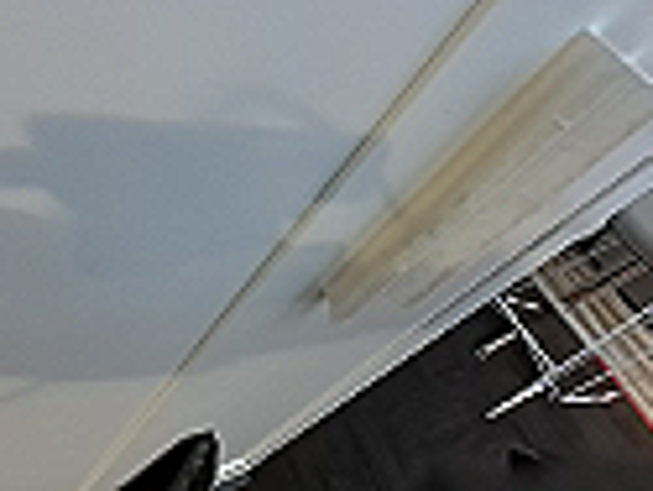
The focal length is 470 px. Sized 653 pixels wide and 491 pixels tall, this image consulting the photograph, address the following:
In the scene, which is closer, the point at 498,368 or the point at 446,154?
the point at 446,154

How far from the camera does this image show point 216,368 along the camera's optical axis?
0.411 metres

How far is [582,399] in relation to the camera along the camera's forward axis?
214.8 centimetres

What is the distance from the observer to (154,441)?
51.5 cm

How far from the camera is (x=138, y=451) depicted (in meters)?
0.518

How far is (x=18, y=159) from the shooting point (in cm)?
14.7

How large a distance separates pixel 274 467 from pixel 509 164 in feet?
3.723

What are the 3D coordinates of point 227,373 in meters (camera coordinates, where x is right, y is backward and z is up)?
(-0.096, -0.440, -0.123)

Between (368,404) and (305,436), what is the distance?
0.276 m

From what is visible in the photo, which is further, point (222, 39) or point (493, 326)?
point (493, 326)

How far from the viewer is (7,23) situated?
4.55 inches

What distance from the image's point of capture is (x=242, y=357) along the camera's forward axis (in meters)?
0.424

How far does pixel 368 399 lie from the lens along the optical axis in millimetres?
1496

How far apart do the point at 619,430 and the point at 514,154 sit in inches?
94.39

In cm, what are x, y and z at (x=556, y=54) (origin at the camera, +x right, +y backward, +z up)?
(10.4, -22.9, 8.7)

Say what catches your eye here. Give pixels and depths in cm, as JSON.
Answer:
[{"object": "dark wood-look floor", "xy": [404, 430], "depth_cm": 149.1}]

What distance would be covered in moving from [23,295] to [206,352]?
7.21 inches
